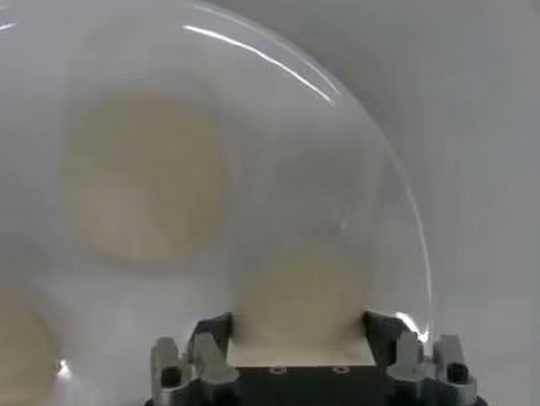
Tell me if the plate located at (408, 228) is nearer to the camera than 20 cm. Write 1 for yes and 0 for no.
0

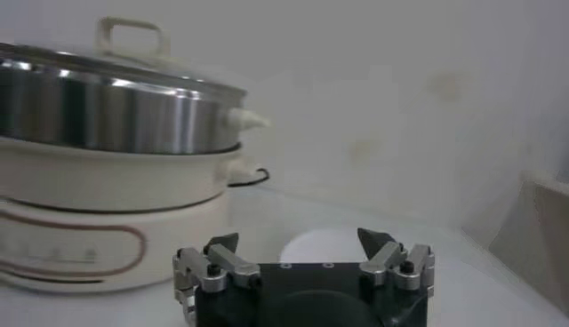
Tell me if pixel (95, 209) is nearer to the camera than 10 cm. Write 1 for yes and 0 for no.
0

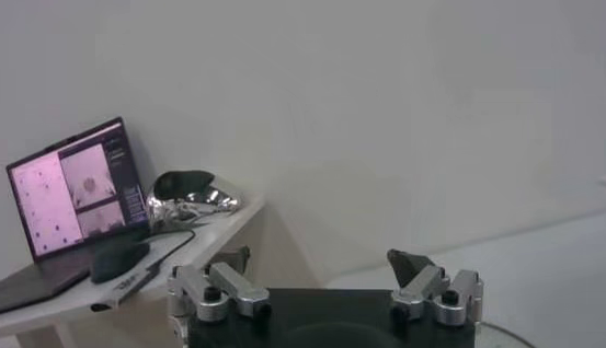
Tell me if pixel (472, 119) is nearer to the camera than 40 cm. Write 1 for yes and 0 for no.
0

